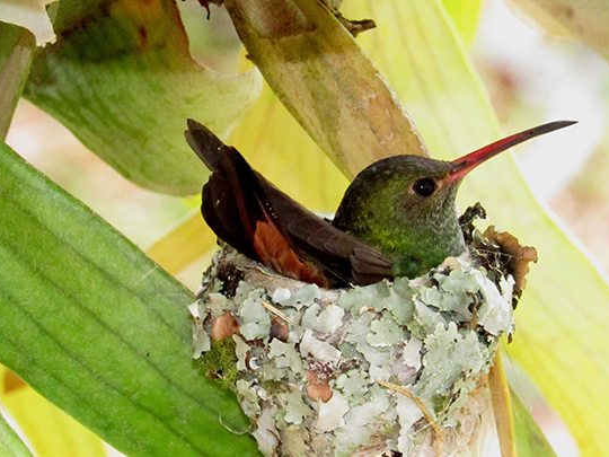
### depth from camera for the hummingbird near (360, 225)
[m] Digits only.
0.219

